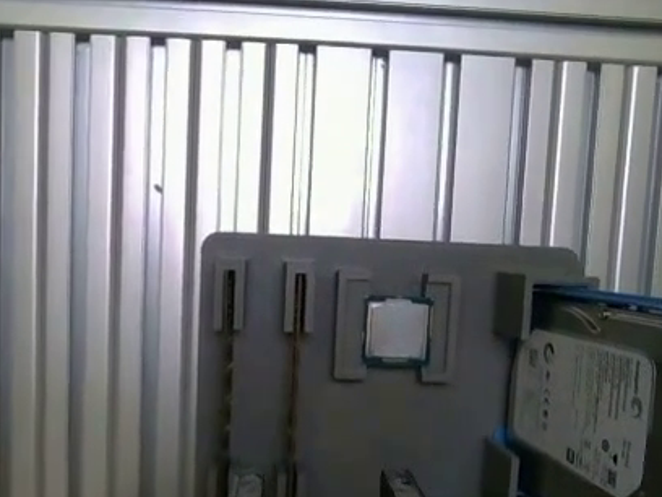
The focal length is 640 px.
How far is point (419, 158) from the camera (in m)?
0.348
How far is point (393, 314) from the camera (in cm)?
33.6
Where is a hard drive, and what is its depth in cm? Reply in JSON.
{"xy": [635, 418], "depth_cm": 24.2}
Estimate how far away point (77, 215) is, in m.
0.346
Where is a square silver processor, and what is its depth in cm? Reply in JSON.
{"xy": [396, 320], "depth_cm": 33.6}
